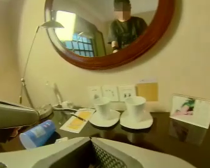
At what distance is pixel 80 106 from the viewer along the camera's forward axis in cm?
64.3

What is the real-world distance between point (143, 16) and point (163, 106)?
42.0 cm

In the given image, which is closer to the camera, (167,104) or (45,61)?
(167,104)

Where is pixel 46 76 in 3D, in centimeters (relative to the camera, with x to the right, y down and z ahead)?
(-48.7, -6.2, 70.4)

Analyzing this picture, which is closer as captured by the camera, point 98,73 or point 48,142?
point 48,142

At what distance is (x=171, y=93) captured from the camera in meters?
0.412

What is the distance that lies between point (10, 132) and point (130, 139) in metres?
0.354

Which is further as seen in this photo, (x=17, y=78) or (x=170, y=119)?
(x=17, y=78)

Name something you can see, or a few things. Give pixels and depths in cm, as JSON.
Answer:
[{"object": "blue cup", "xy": [38, 132], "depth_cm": 28.7}]

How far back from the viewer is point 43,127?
0.322 m

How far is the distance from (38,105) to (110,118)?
892 mm

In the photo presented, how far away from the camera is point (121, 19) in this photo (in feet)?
1.321

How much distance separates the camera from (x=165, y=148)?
250 mm

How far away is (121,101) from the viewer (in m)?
0.516

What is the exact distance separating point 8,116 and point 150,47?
0.487 metres

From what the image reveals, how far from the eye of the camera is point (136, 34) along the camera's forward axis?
39.6 centimetres

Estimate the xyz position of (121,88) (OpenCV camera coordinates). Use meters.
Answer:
(0.088, 0.023, 0.499)

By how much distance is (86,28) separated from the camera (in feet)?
1.546
